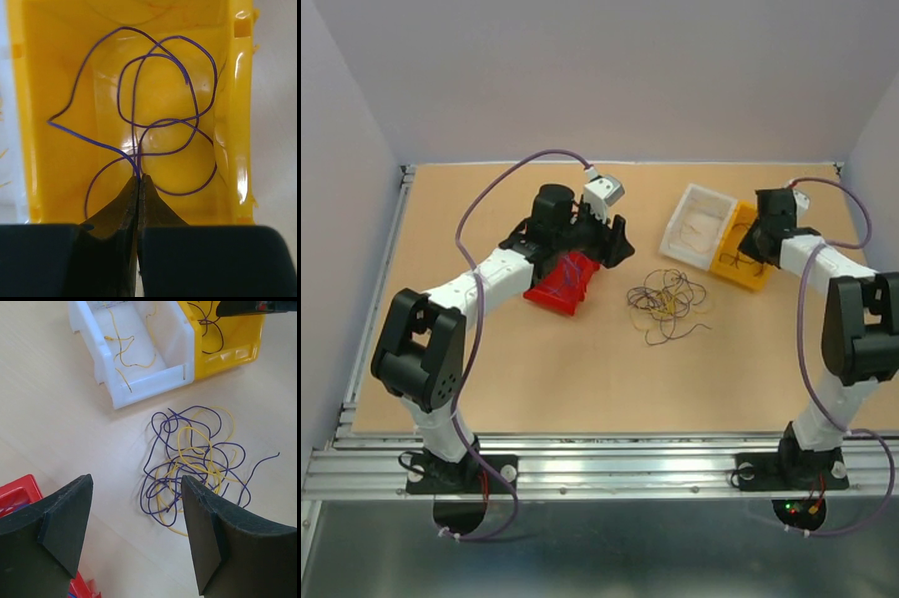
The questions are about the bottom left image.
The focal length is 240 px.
1. Which side would I find the white bin @ [94, 347] on relative to my fingers, left or right?
left
2. Question for the scene: gripper goes 10 cm ahead in its facing direction — is the white bin @ [94, 347] still beyond it?
yep
